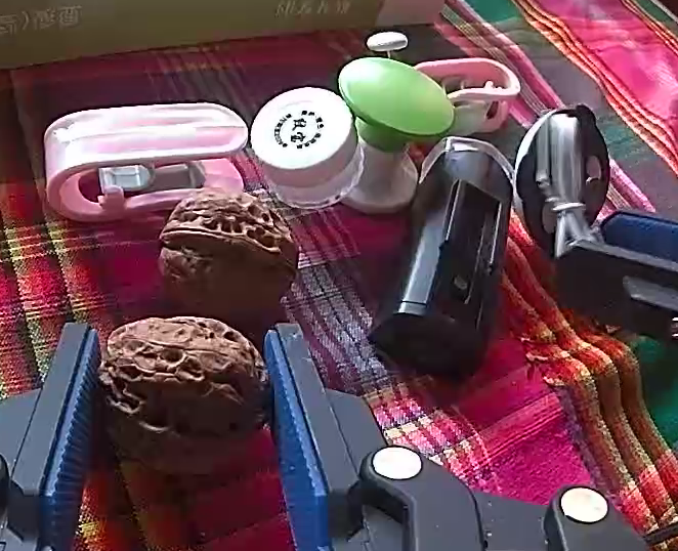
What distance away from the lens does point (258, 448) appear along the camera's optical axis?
12.6 centimetres

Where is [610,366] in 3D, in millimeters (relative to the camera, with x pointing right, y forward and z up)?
(78, 166, -27)

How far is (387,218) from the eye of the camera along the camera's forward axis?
6.96 inches

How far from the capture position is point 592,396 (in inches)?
6.30

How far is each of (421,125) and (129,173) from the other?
0.075 meters

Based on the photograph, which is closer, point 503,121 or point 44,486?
point 44,486

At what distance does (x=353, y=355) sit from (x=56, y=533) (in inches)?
3.38

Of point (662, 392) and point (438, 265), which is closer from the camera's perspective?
point (438, 265)

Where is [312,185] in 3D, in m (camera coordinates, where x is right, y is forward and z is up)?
(-0.006, 0.156, 0.022)

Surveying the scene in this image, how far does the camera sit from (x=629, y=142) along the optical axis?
0.851 feet

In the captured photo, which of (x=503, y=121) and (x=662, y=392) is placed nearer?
(x=662, y=392)

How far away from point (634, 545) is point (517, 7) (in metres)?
0.296

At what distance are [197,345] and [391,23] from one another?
0.187 meters

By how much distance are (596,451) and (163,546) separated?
11.0cm

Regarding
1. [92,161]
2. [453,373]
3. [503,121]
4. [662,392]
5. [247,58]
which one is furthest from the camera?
[503,121]

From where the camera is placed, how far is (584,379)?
16.1 centimetres

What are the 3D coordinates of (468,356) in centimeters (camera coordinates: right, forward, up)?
(3.0, 14.4, -1.9)

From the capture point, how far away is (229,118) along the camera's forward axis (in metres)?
0.147

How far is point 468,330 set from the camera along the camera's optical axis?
5.57 inches

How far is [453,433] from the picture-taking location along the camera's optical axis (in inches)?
5.59

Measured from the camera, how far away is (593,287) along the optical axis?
0.154 meters

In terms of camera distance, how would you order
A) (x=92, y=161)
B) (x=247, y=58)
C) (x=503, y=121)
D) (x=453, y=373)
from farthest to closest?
(x=503, y=121) → (x=247, y=58) → (x=453, y=373) → (x=92, y=161)

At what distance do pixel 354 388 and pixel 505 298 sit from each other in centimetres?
5.7
